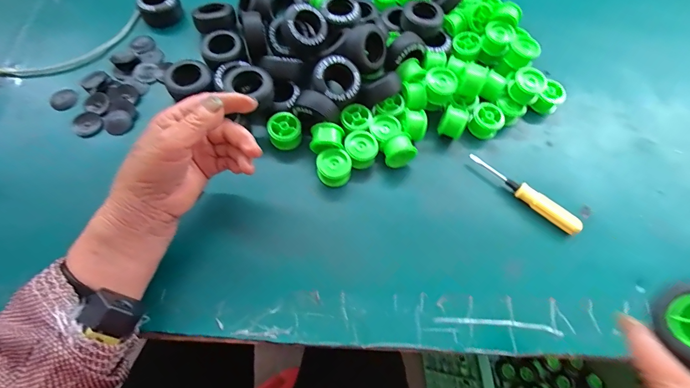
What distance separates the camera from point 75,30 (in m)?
0.41

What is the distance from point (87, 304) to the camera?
0.23 meters

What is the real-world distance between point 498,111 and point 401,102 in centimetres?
10.9

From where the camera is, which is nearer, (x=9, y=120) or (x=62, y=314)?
(x=62, y=314)

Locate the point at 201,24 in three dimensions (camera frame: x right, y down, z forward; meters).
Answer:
(-0.161, -0.189, 0.387)

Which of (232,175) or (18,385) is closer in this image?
(18,385)

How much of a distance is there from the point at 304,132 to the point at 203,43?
155 millimetres

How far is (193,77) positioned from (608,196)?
45.9cm

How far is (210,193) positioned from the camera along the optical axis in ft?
1.13

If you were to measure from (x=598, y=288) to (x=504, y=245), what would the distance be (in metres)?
0.09

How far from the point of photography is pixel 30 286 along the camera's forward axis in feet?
0.79

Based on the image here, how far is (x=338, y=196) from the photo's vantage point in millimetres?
368

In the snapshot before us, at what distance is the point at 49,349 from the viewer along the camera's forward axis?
21.5 centimetres

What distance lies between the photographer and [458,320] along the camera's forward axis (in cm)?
30.8

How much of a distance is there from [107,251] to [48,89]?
0.791 feet

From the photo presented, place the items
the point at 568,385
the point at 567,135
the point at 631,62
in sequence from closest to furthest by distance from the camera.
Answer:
the point at 567,135, the point at 631,62, the point at 568,385

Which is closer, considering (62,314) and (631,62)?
(62,314)

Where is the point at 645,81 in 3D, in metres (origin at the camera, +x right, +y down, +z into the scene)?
(0.380, -0.143, 0.437)

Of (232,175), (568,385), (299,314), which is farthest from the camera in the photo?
(568,385)

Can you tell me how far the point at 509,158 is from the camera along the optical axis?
0.39m

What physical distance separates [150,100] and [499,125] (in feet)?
1.26

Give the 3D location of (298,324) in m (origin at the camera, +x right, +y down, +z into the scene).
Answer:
(-0.040, 0.112, 0.298)

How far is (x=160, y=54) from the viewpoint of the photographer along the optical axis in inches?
15.79
